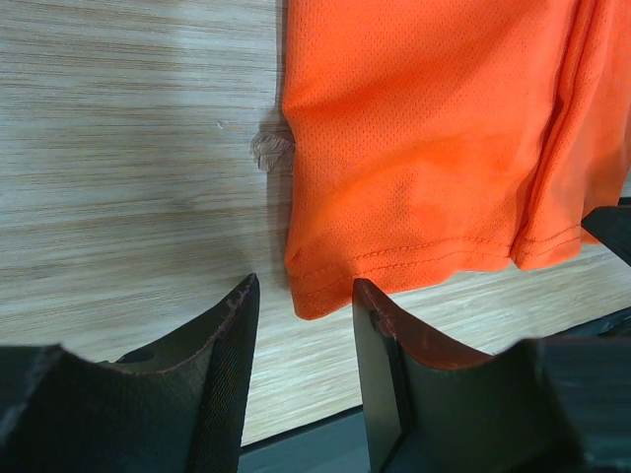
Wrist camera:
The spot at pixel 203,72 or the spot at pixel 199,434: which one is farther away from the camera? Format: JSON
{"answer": "spot at pixel 203,72"}
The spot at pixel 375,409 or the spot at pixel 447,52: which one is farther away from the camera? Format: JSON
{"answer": "spot at pixel 447,52"}
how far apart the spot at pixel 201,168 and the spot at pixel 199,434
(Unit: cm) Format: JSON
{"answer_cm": 8.2}
